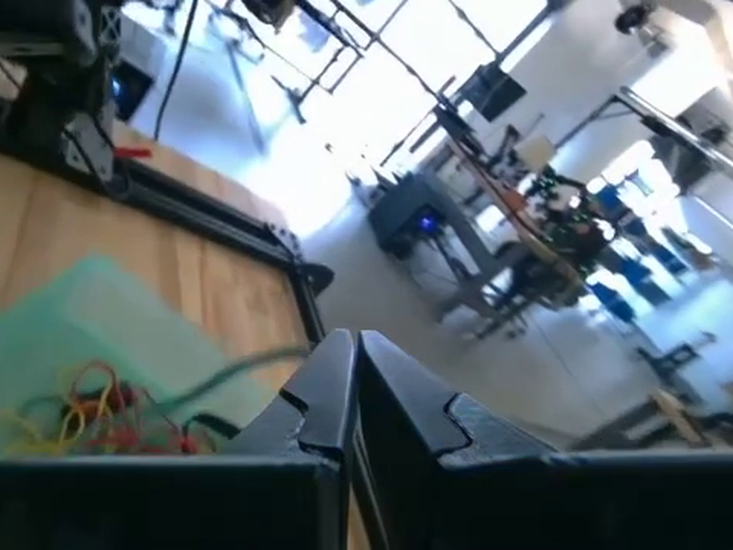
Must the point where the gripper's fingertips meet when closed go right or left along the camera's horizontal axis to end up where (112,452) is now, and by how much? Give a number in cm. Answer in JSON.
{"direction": "left", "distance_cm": 18.3}

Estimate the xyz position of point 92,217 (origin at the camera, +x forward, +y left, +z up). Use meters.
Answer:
(0.503, 0.293, 0.061)

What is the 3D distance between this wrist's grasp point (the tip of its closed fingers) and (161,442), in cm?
34.0

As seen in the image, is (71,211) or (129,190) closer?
(71,211)

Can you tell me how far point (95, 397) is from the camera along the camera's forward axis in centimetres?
35.0

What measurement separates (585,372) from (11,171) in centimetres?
467.2

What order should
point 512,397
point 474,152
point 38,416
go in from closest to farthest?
point 38,416
point 512,397
point 474,152

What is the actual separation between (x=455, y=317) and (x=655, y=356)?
192.2cm

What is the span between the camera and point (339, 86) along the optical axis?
4893 mm

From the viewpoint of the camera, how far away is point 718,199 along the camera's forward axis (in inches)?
176.89

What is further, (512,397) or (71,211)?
(512,397)

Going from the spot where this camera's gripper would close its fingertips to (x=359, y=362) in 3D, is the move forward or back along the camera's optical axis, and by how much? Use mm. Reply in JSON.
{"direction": "back", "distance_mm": 18}

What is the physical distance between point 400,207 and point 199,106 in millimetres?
1596

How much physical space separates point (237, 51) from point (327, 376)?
517.3 cm

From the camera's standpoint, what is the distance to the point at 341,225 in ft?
11.482

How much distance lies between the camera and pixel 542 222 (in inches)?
150.46

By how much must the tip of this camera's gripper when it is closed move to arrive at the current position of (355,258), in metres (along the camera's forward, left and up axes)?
(3.137, 0.083, 0.123)

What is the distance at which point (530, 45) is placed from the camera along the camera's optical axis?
4.705 metres

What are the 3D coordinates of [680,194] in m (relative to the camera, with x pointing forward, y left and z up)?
(4.562, -2.705, 0.696)

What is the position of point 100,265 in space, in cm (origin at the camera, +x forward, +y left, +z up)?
(37.9, 21.4, 0.8)

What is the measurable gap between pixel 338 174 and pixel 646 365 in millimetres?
3061

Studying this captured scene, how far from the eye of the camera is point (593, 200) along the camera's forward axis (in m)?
4.232

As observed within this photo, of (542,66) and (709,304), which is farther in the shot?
(542,66)

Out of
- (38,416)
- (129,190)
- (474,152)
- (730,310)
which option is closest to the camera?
(38,416)

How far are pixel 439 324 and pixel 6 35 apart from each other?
3419 mm

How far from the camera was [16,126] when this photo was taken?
46.7 cm

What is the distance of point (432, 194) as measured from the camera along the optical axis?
3.655 meters
